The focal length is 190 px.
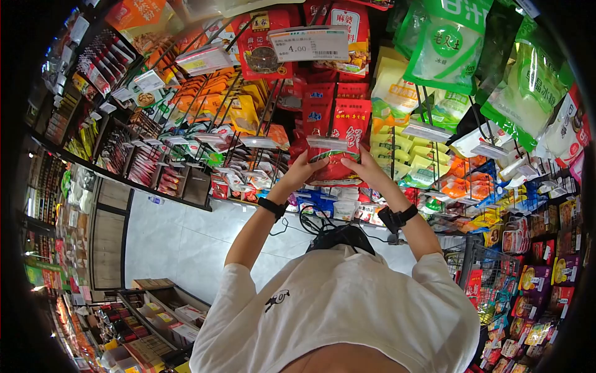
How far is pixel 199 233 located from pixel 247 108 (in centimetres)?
144.1

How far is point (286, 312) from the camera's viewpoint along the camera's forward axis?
22.5 cm

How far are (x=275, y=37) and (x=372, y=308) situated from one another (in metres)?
0.34

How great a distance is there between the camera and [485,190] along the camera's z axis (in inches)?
20.93

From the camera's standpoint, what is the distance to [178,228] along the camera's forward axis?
1.59 m

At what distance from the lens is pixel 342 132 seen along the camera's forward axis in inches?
17.25

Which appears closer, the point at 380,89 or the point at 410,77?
the point at 410,77

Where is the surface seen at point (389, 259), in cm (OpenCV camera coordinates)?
(66.0, 54.0, 132.4)

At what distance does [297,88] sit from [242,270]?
1.718 ft

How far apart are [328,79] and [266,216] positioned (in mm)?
417

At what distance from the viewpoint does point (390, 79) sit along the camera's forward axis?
350 mm

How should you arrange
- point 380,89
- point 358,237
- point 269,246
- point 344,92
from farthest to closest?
point 269,246 → point 358,237 → point 344,92 → point 380,89

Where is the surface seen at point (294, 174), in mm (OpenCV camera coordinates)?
(-25, -37, 441)

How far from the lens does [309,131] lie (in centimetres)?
43.8

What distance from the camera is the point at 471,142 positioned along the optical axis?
1.320 ft

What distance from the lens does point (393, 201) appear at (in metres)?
0.40

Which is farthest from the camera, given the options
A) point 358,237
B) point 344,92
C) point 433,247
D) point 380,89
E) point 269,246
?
point 269,246

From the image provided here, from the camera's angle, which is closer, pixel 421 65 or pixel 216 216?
pixel 421 65

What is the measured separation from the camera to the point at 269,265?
1395mm

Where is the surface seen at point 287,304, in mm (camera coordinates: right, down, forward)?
(-27, 168, 244)

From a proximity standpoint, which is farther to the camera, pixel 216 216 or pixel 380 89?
pixel 216 216

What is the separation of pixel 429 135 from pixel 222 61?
33.1 centimetres

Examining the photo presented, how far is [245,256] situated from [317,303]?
0.20 m
